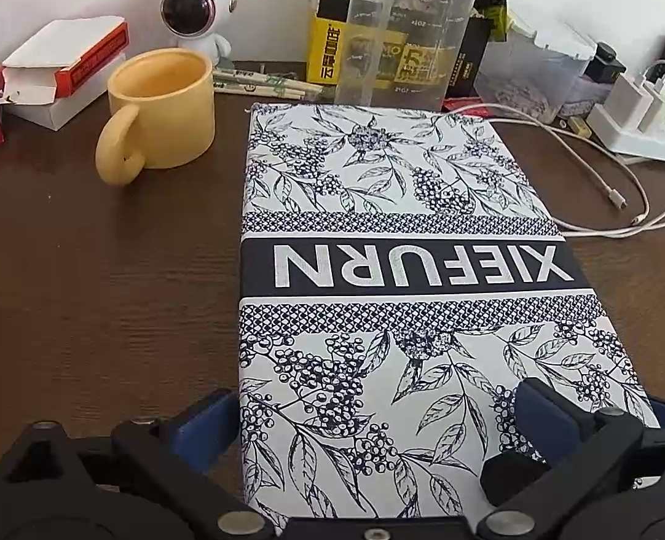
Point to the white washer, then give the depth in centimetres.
no white washer in view

Point to a yellow mug, then give the depth in centimetres.
(160,117), 33.0 centimeters

If I'm looking through this camera, how far away is the XIEFURN box at (415,274)?
18.3 centimeters

